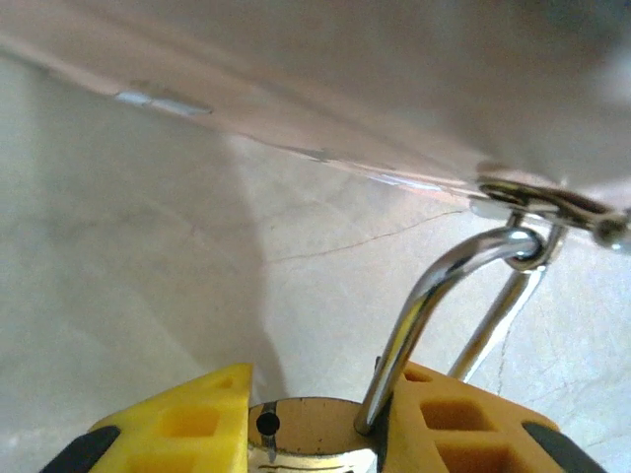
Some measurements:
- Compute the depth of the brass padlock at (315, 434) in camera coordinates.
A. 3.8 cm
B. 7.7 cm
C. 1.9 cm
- B
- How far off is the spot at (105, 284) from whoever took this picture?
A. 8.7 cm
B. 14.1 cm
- A
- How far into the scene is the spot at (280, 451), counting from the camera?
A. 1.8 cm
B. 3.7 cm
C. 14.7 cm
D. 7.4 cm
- D
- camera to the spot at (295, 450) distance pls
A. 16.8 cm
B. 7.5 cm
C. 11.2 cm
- B
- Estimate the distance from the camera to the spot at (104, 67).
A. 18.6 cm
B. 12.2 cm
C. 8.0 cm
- C
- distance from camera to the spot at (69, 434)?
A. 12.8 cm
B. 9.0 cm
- B
